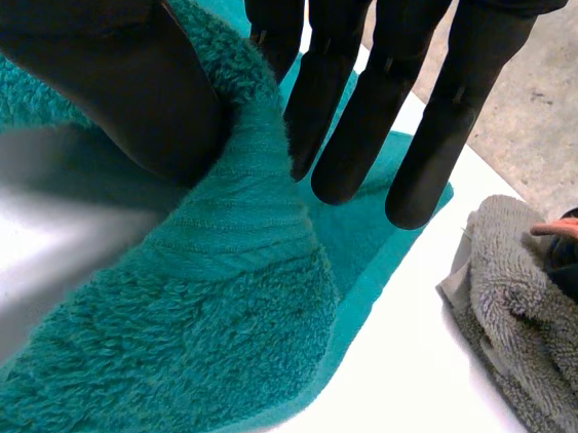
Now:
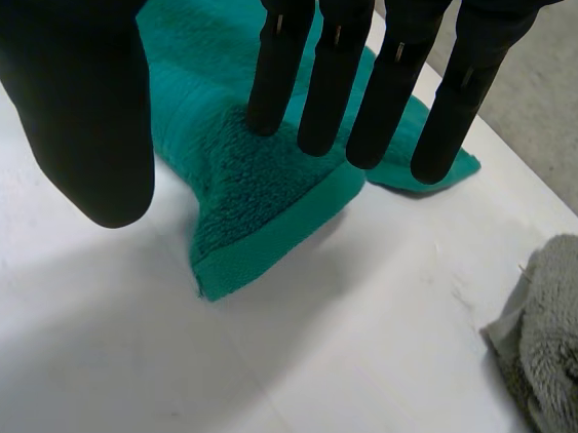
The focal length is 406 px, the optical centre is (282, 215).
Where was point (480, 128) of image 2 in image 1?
[413, 103]
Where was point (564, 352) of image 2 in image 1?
[508, 295]
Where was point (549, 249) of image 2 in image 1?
[484, 209]
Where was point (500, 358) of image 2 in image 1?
[454, 309]
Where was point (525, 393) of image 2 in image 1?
[477, 335]
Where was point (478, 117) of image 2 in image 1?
[410, 92]
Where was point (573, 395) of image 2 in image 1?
[517, 330]
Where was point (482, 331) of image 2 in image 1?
[437, 288]
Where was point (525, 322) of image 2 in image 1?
[473, 275]
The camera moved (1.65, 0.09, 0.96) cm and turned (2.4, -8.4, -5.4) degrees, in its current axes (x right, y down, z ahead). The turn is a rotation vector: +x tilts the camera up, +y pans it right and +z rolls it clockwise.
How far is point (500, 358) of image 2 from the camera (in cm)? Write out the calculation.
In image 1: (454, 309)
Lens distortion: small
Without the rotation = (454, 309) rotated by (-2.4, 8.4, 5.4) degrees = (520, 355)
Parallax in x = 520 - 500 = 20 px
Pixels from centre = 520 - 282 = 238 px
Depth = (focal length · move right - pixels from centre · move ahead) / parallax = (406 · 1.65 - 238 · 0.96) / 20 = (669.9 - 228.48) / 20 = 441.42 / 20 = 22.1 cm
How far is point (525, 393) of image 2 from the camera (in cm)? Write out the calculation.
In image 1: (477, 335)
Lens distortion: small
Without the rotation = (477, 335) rotated by (-2.4, 8.4, 5.4) degrees = (545, 388)
Parallax in x = 545 - 525 = 20 px
Pixels from centre = 545 - 282 = 263 px
Depth = (focal length · move right - pixels from centre · move ahead) / parallax = (406 · 1.65 - 263 · 0.96) / 20 = (669.9 - 252.48) / 20 = 417.42 / 20 = 20.9 cm
